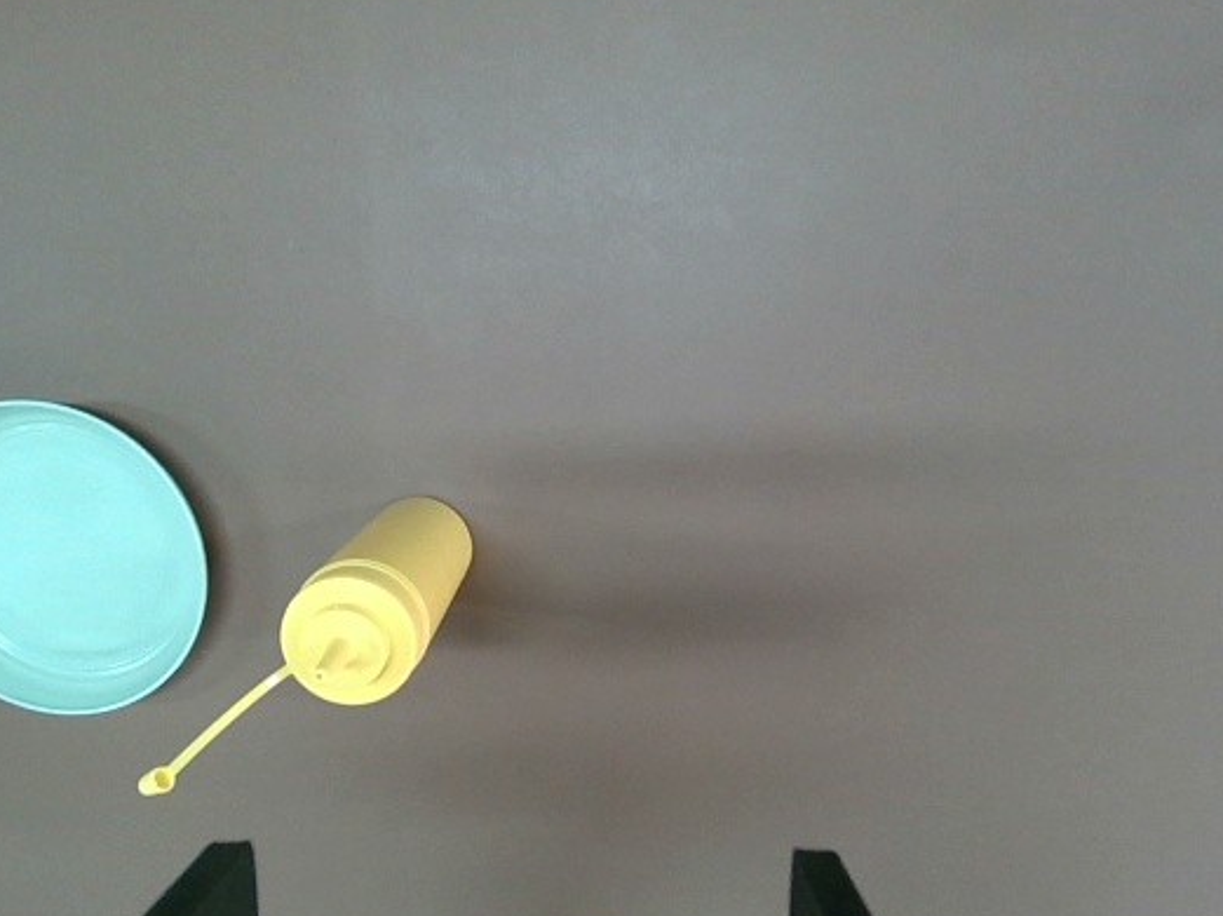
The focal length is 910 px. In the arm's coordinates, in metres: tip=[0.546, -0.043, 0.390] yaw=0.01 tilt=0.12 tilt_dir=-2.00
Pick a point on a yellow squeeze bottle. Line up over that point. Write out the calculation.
Yellow squeeze bottle: at (360, 625)
Where the gripper would land: (601, 488)
Offset right in the image ≈ -0.098 m
Offset up in the image ≈ -0.029 m
Image right, in the arm's axes = (cos(yaw), sin(yaw)) = (cos(0.01), sin(0.01)) = (1.000, 0.010)
Image up, in the arm's axes = (-sin(yaw), cos(yaw)) = (-0.010, 1.000)
Move = offset right × image right + offset up × image up = -0.098 × (1.000, 0.010) + (-0.029) × (-0.010, 1.000) = (-0.098, -0.030) m
Goal = tip + move = (0.546, -0.043) + (-0.098, -0.030) = (0.448, -0.073) m
Length of the move = √((-0.098)² + (-0.030)²) = 0.102 m
Already lined up (within 0.02 m)? 0.102 ≥ 0.02, so no
